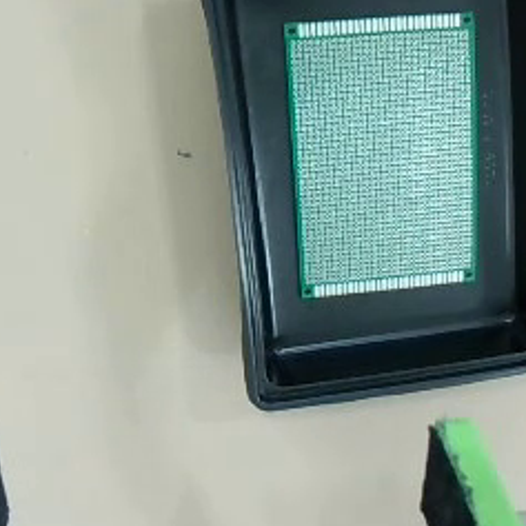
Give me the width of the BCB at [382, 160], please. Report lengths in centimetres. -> 7.9 centimetres.
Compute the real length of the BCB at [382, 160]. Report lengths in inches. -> 4.6 inches.
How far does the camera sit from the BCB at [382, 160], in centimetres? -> 33.0 centimetres.
